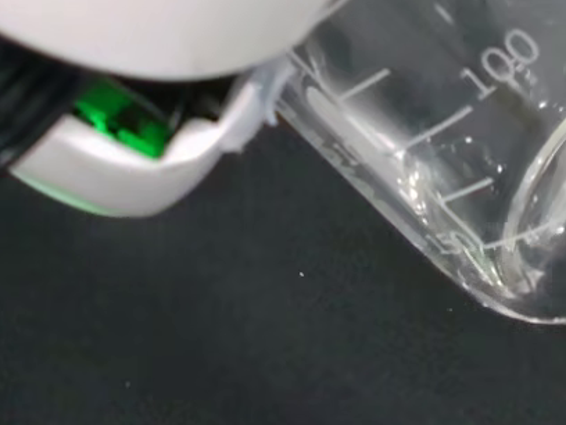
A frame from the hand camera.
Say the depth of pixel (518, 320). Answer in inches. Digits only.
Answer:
9.2
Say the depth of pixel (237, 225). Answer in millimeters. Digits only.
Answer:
232
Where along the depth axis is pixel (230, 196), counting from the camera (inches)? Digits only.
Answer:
9.2
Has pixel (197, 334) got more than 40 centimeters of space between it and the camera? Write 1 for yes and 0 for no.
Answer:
0
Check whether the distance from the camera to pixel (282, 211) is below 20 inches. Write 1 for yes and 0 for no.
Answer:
1
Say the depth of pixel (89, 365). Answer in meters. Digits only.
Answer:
0.213
